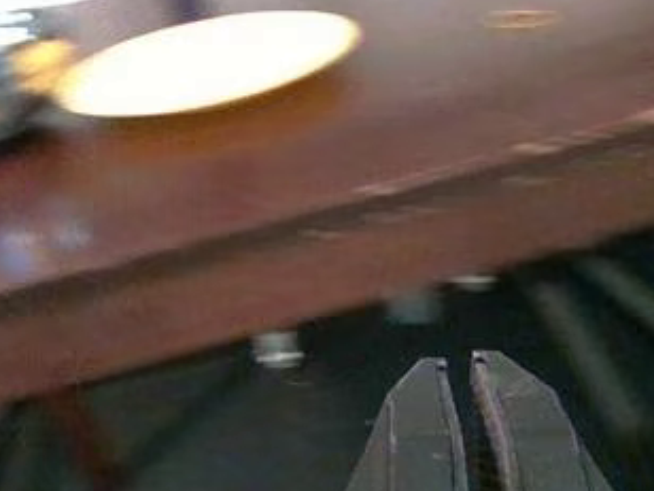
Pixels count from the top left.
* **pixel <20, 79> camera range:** 55.6 cm
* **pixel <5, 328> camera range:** 42.7 cm
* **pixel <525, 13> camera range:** 65.5 cm
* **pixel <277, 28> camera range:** 70.3 cm
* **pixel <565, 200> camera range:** 44.2 cm
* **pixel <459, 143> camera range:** 46.4 cm
